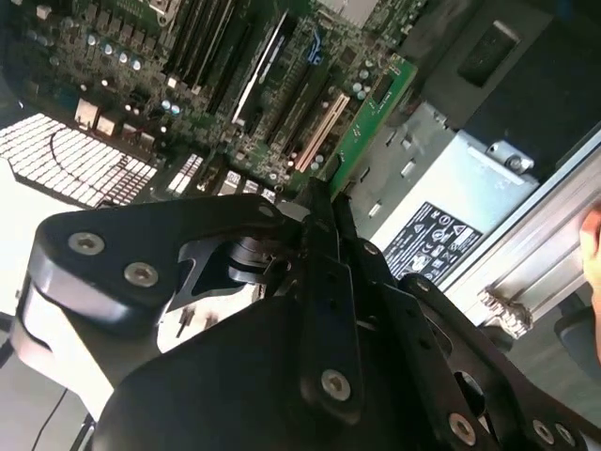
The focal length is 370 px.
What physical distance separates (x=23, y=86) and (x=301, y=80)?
25.1 cm

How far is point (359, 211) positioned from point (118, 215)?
0.235m

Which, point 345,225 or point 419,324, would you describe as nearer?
point 419,324

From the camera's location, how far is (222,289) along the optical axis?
0.108 metres

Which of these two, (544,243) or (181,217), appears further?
(544,243)

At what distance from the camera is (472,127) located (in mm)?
212

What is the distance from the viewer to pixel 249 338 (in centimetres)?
7.5

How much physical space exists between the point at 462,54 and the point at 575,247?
366 millimetres

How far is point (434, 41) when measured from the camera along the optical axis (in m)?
0.243

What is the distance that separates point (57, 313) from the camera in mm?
70

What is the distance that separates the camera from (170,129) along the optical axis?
370 mm

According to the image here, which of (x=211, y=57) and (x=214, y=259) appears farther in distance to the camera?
(x=211, y=57)

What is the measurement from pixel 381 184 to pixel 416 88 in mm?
74

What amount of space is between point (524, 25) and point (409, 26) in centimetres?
13.6

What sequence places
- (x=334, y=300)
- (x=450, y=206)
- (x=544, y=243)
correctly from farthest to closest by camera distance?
(x=544, y=243) > (x=450, y=206) > (x=334, y=300)

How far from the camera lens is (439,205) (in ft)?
0.794

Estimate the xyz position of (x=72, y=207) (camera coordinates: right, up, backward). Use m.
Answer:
(-0.152, 0.010, -0.248)

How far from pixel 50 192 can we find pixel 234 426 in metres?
0.254

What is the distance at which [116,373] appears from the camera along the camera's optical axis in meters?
0.065

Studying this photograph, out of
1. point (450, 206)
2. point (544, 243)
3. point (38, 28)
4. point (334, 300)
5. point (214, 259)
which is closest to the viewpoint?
point (334, 300)

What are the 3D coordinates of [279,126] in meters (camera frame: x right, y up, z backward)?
(-0.019, 0.093, -0.361)

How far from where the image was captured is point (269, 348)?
0.245 feet

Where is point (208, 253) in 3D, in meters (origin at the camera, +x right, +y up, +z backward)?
(-0.024, -0.008, -0.098)
